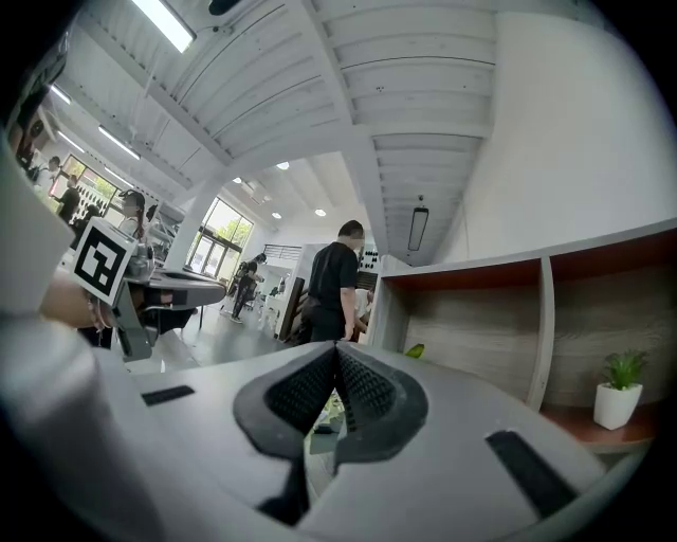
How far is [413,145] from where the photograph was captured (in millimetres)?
1196

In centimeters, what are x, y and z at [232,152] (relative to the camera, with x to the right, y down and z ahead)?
(-150.1, -160.9, 170.2)

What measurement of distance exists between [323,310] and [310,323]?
0.158 meters

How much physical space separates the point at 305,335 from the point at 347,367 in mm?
1167

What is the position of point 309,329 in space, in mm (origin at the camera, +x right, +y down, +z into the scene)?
(-220, 458, 1122)

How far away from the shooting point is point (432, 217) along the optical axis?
2.003 meters

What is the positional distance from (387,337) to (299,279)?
101.46 inches

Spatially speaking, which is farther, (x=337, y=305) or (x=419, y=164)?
(x=419, y=164)

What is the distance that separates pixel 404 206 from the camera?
6.613 feet

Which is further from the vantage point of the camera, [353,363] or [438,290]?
[438,290]

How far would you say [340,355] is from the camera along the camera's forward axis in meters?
0.096

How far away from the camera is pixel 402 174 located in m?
1.551

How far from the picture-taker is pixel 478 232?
1106mm

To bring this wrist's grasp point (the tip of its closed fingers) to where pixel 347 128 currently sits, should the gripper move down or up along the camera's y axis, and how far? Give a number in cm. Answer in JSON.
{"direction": "up", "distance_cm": 123.4}

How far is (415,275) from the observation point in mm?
287

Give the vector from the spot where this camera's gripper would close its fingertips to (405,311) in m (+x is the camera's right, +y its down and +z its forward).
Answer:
(0.178, 0.061, 0.281)

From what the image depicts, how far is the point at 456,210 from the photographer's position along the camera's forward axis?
1.704 meters

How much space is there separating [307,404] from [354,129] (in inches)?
63.55

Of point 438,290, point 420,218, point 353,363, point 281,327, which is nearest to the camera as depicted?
point 353,363

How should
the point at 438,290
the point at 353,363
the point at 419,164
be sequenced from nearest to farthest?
the point at 353,363, the point at 438,290, the point at 419,164

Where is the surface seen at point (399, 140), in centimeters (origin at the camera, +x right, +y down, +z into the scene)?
(55.4, -117.7, 119.4)

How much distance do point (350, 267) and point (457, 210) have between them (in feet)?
5.468

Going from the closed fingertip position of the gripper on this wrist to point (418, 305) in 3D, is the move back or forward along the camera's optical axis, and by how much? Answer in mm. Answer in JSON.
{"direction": "forward", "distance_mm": 271}

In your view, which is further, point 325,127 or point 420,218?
point 420,218

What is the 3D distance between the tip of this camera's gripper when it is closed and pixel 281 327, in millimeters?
2762

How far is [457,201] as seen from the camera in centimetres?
159.3

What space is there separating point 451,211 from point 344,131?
5.267ft
